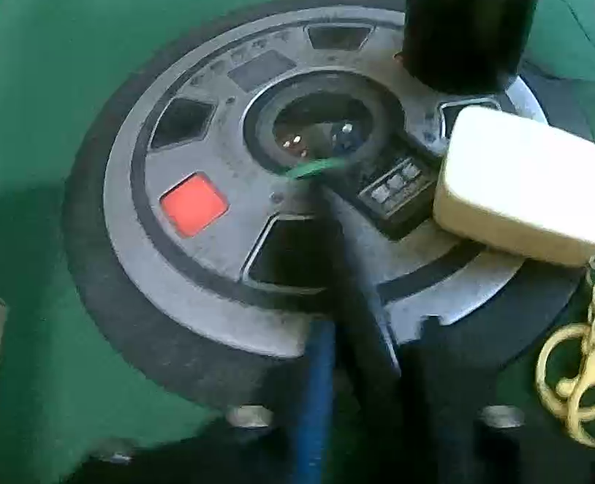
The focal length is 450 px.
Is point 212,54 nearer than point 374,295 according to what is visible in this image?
No

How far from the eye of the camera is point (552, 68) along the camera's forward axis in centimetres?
18.4

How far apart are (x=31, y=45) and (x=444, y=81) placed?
0.953 ft

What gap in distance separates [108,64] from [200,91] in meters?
0.078

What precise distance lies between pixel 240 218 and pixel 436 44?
0.105 meters

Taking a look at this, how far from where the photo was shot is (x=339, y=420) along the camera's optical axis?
0.391ft

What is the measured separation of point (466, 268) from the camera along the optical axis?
13.6cm

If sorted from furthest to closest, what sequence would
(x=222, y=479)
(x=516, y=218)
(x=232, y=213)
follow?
1. (x=232, y=213)
2. (x=516, y=218)
3. (x=222, y=479)

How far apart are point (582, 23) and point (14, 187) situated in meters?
0.326

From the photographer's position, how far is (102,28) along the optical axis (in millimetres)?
258

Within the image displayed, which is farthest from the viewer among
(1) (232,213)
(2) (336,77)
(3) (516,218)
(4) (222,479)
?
(2) (336,77)

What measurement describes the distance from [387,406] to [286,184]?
0.296 feet

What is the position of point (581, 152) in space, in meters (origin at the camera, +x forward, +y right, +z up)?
(0.128, 0.096, 0.030)

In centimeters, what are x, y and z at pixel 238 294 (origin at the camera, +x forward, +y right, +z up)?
(14.3, -1.9, -1.7)

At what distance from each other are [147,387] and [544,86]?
0.673 ft

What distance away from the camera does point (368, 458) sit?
0.368 feet

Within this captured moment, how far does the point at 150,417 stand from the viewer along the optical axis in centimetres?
12.6

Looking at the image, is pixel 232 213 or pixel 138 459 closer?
pixel 138 459

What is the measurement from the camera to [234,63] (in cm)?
20.9

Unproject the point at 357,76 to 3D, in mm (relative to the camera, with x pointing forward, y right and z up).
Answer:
(192, 26, 75)

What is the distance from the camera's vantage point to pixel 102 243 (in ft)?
0.533

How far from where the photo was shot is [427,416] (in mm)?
79

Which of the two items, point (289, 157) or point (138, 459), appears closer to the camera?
point (138, 459)
